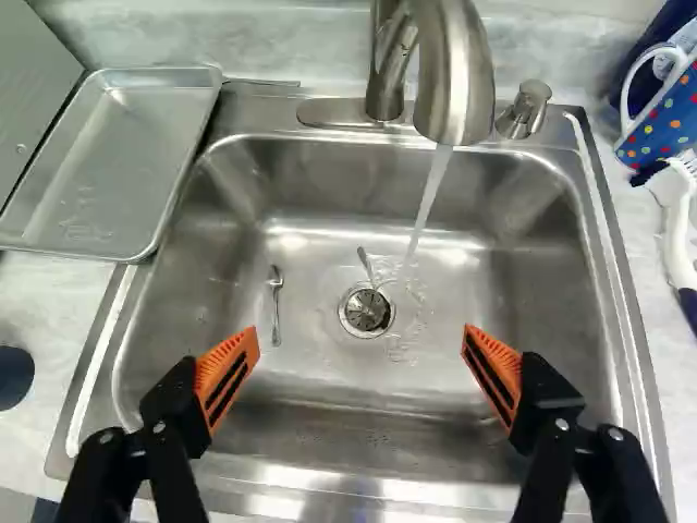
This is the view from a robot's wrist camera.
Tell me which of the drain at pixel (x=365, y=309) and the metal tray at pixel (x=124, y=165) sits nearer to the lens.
metal tray
